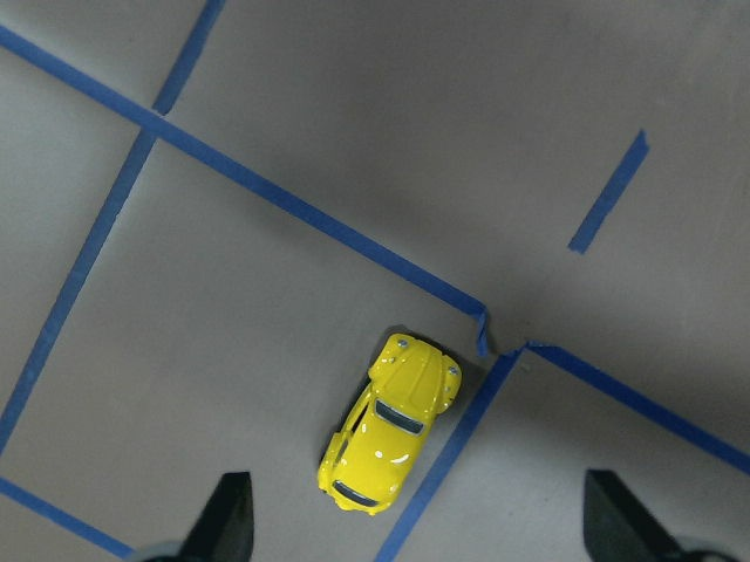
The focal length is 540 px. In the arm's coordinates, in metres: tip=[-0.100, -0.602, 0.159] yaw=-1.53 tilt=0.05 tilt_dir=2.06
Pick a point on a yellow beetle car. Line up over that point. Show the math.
Yellow beetle car: at (370, 456)
Going straight down, the gripper lands at: (412, 356)
Error right in the image ≈ -0.023 m
Error up in the image ≈ -0.051 m
Image right, in the arm's axes = (cos(yaw), sin(yaw)) = (cos(-1.53), sin(-1.53)) = (0.041, -0.999)
Image up, in the arm's axes = (-sin(yaw), cos(yaw)) = (0.999, 0.041)
Move = error right × image right + error up × image up = -0.023 × (0.041, -0.999) + (-0.051) × (0.999, 0.041) = (-0.052, 0.021) m
Target = tip + move = (-0.100, -0.602) + (-0.052, 0.021) = (-0.152, -0.581) m
Length of the move = √((-0.052)² + 0.021²) = 0.056 m
Lined up already (within 0.02 m)? 0.056 ≥ 0.02, so no
